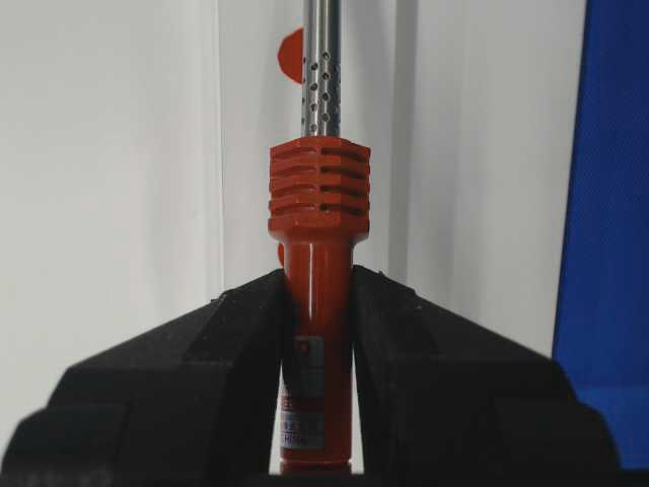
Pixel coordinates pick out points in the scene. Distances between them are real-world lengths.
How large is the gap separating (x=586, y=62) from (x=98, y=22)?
0.568 feet

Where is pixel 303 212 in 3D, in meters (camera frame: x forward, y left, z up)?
(0.147, 0.004, 0.009)

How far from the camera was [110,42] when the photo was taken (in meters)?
0.20

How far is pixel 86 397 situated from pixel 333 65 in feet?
0.34

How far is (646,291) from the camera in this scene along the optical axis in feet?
0.90

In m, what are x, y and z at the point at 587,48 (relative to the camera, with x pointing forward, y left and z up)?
(0.245, -0.099, 0.076)

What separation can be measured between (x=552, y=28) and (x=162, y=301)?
0.17 m

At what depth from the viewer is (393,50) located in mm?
215

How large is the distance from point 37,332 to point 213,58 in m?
0.11

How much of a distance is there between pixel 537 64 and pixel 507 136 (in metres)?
0.03

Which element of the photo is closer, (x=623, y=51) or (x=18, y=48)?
(x=18, y=48)

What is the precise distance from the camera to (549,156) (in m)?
0.24

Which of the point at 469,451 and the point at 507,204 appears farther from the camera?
the point at 507,204

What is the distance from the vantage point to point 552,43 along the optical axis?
0.24 m

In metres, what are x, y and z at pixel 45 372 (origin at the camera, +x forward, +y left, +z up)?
(0.221, 0.092, -0.040)

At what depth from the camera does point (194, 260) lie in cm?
22.3

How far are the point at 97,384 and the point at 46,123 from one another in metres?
0.15

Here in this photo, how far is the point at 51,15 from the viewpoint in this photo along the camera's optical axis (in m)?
0.20

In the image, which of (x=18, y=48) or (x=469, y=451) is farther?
(x=18, y=48)

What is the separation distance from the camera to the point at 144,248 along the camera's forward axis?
0.22 meters

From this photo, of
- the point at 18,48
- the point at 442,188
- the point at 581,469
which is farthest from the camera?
the point at 442,188

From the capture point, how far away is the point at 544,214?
0.25 meters

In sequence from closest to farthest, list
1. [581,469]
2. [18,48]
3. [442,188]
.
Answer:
[581,469]
[18,48]
[442,188]
